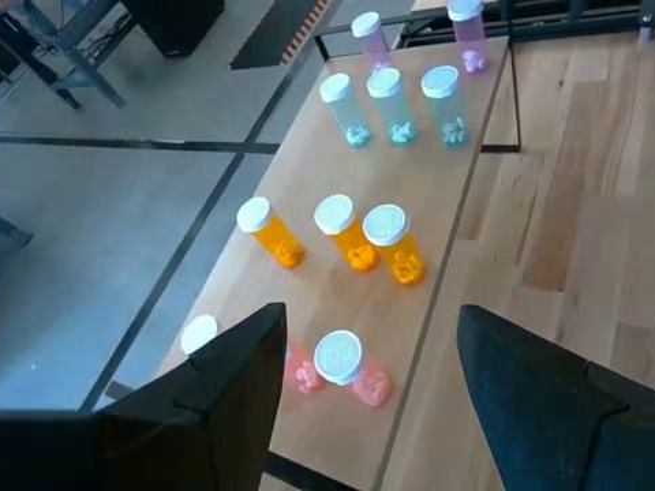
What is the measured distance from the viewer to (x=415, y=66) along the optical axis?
431mm

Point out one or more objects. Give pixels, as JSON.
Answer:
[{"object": "medicine bottles", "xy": [365, 243]}]

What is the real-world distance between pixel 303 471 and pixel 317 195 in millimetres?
219

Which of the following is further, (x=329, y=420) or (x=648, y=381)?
(x=648, y=381)

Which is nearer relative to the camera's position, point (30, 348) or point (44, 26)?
point (30, 348)

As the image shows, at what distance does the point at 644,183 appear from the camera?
0.426 meters

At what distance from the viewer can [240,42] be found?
9.904 ft

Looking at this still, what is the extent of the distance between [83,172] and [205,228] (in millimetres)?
1365

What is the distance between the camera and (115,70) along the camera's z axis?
364.5 cm

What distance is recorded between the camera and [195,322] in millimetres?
278

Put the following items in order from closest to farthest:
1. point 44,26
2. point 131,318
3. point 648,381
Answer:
point 648,381, point 131,318, point 44,26

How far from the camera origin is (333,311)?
31.5cm

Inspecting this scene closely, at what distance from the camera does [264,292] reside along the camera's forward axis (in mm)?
351

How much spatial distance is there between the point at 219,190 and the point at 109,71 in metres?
2.257

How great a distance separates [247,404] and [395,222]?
0.198 meters

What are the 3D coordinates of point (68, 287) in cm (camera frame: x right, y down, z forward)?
(-131.4, 21.2, 226.9)

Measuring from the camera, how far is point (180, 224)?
2.178 meters

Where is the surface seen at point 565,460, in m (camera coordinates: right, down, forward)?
(0.037, 0.033, 0.066)
